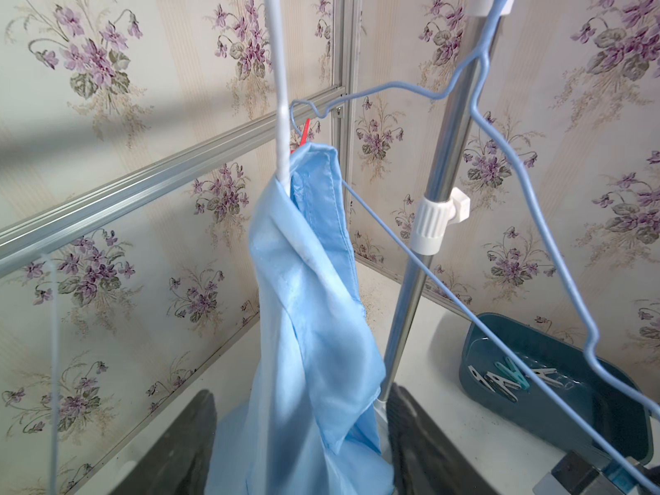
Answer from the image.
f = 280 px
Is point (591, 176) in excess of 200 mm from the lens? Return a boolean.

true

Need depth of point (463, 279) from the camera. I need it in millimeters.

708 mm

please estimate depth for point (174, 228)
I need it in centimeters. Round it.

43 cm

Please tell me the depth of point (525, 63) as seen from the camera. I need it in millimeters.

451 mm

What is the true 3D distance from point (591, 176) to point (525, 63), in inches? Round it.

8 in

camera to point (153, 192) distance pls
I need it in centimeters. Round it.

34 cm

